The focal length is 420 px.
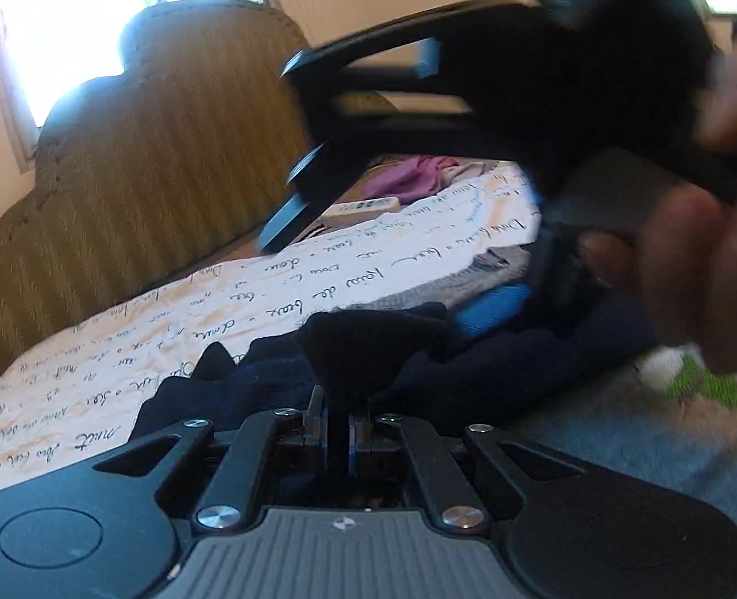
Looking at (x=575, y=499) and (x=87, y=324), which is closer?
(x=575, y=499)

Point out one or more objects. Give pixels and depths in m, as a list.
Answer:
- olive padded headboard [136,159]: 0.840 m
- white remote [364,207]: 0.859 m
- grey knit blanket [654,438]: 0.139 m

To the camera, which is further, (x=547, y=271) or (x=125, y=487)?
(x=547, y=271)

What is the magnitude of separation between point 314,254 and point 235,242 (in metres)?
0.623

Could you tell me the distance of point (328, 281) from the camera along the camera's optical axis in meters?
0.427

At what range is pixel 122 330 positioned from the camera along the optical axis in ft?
1.612

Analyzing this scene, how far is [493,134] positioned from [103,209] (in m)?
0.927

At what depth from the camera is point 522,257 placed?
338 millimetres

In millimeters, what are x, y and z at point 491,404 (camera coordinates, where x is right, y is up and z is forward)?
(54, -46, 173)

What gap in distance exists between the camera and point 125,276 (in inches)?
32.31

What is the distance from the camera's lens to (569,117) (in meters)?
0.101

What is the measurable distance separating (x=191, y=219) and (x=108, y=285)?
285mm

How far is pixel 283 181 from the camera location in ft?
4.149

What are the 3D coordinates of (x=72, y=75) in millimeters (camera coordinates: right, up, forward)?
(-749, 582, 749)

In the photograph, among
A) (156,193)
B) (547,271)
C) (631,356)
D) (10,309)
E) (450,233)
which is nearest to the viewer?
(547,271)

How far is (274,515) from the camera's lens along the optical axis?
6.2cm

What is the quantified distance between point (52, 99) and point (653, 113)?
1.148 metres

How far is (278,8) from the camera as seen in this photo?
4.409ft
